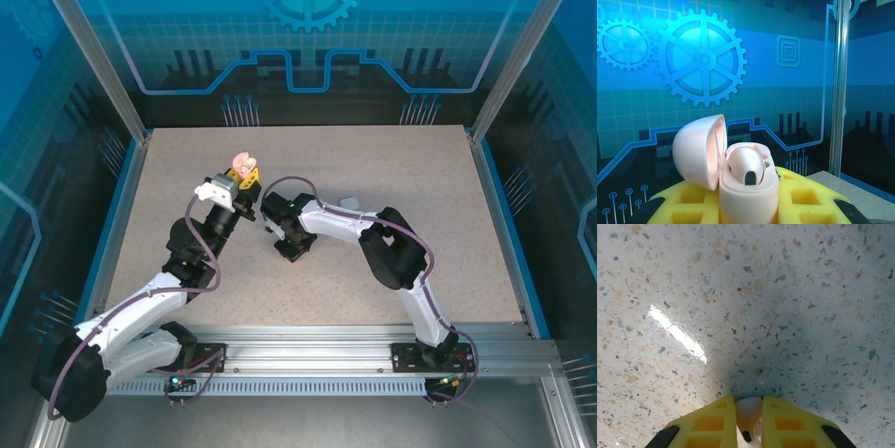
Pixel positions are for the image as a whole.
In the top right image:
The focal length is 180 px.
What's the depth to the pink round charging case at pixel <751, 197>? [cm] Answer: 5.3 centimetres
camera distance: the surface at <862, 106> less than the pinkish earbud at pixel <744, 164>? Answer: nope
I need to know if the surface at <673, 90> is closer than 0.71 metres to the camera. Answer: yep
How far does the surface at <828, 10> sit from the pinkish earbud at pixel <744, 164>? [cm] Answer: 90.4 centimetres
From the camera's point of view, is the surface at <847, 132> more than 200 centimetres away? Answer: nope
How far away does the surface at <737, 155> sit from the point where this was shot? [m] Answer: 0.062 metres
